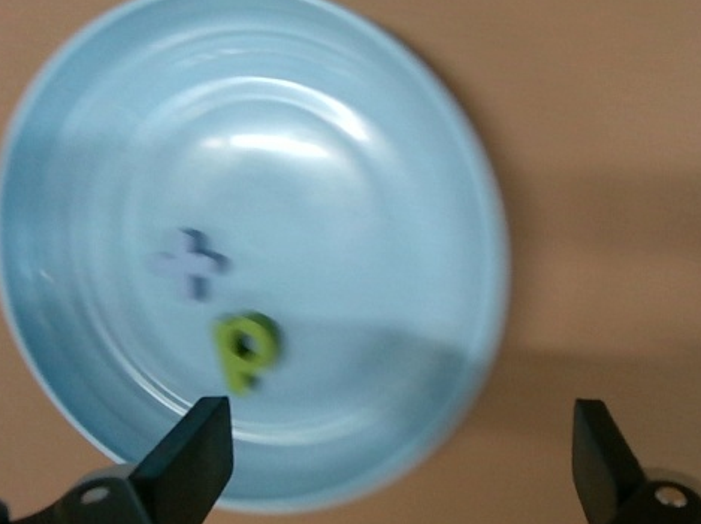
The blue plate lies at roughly 9.1 inches from the camera.
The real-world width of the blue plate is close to 7.8 inches.
